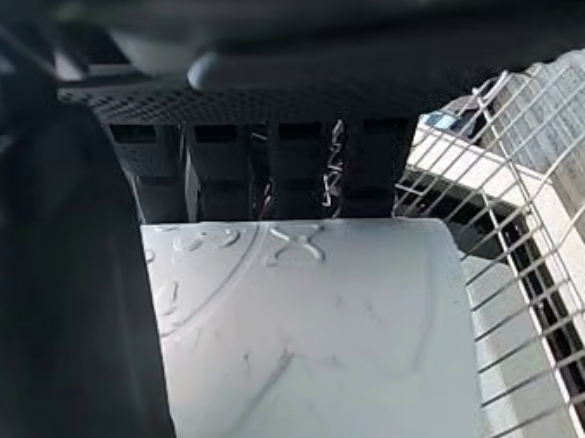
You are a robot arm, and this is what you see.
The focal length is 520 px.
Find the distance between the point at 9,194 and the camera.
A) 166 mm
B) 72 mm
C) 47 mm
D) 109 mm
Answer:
C
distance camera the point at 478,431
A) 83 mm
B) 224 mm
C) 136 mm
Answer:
A
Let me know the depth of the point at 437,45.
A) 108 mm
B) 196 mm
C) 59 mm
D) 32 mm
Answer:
C
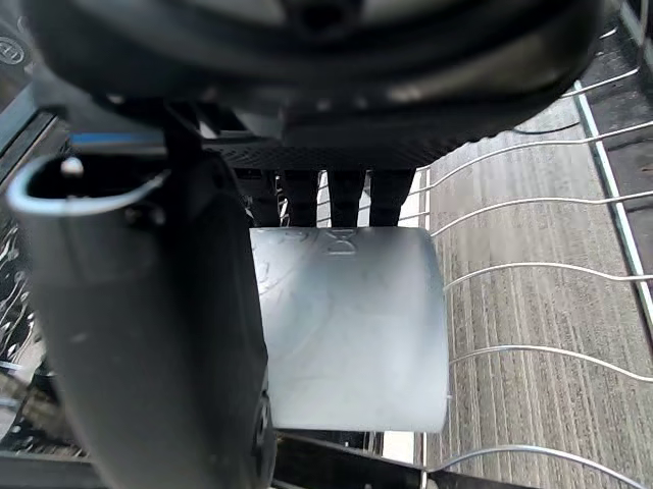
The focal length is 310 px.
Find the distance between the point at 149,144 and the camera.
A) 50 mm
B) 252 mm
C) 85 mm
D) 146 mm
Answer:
A
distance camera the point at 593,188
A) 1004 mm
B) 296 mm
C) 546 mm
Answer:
C
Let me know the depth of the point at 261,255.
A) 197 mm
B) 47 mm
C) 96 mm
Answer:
C
